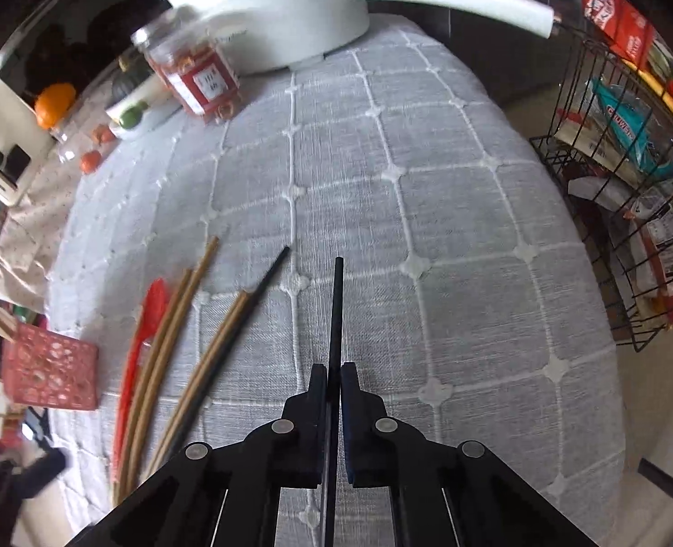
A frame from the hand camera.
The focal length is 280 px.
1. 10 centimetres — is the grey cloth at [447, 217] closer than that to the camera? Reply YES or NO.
NO.
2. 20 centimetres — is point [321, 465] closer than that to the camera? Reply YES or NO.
YES.
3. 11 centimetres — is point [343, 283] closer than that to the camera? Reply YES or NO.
NO.
